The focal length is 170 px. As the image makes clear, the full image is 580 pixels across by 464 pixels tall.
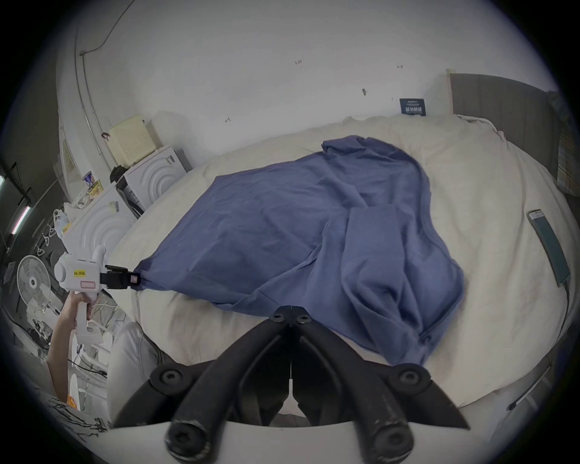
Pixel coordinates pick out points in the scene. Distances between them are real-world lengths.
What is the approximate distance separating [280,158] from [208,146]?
43.48 inches

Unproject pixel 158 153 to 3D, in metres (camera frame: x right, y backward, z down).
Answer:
(-1.107, -1.068, -0.660)

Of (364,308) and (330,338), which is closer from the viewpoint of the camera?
(330,338)

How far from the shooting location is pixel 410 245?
0.549 ft

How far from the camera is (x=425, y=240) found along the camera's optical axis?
169 mm

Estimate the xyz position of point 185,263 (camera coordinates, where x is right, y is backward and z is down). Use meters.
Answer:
(-0.210, -0.302, 0.063)

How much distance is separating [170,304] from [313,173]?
410 mm

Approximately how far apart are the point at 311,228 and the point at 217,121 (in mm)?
1353

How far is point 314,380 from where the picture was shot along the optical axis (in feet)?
0.205

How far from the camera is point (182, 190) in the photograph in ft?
2.589

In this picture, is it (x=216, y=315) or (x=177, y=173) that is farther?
(x=177, y=173)

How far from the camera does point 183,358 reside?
164 mm

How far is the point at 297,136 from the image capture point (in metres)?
0.788

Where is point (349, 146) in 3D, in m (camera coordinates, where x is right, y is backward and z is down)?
(0.152, -0.383, -0.216)

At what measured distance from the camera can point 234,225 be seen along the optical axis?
1.068ft

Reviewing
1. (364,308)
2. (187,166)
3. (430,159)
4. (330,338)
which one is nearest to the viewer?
(330,338)

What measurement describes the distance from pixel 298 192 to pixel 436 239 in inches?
10.27

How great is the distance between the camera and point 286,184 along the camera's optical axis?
39.2cm

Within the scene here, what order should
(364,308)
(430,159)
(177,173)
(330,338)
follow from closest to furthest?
(330,338)
(364,308)
(430,159)
(177,173)

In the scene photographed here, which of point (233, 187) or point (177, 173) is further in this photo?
point (177, 173)

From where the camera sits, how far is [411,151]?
328 millimetres

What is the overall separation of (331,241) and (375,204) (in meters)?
0.105

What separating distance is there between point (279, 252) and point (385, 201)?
18.4cm
